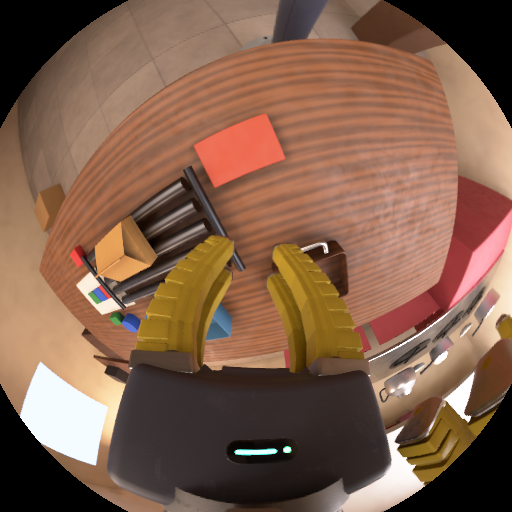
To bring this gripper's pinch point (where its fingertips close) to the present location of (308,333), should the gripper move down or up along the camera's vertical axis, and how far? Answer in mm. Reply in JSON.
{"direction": "down", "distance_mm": 31}

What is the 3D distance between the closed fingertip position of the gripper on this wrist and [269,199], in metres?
0.166

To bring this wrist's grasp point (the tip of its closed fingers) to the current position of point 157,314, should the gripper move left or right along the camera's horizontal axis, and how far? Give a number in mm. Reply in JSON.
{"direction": "left", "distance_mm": 39}

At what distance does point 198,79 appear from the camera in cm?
15.8

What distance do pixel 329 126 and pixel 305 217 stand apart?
0.553 ft

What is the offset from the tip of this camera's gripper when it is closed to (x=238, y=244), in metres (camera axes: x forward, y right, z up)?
(0.174, -0.029, 0.029)

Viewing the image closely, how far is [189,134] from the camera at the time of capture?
0.696ft

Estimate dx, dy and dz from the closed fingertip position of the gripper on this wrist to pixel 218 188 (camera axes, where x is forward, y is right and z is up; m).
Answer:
(0.118, -0.058, 0.118)

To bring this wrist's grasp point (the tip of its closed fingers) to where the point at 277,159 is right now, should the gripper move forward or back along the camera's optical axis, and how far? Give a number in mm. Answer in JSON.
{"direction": "forward", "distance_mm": 82}

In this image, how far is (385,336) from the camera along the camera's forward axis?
69.8 cm

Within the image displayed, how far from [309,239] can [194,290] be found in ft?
0.898

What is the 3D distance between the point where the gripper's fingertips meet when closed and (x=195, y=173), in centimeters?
17.5

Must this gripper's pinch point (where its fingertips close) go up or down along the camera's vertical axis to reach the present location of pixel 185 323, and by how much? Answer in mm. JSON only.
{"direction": "down", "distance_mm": 21}

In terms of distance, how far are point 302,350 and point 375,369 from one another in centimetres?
119.7

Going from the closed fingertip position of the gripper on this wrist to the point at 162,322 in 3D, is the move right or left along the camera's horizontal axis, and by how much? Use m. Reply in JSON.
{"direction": "left", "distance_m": 0.035}

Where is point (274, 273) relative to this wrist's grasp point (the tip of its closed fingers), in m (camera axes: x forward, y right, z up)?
(0.006, 0.020, -0.008)

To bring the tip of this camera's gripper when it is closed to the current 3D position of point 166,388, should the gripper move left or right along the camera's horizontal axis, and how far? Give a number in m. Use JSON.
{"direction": "left", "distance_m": 0.023}

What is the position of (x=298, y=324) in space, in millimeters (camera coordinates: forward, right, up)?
(107, 28, -46)

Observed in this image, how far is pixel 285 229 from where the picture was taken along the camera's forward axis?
30.5 cm

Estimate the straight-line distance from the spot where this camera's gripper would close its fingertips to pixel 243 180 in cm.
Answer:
17.1
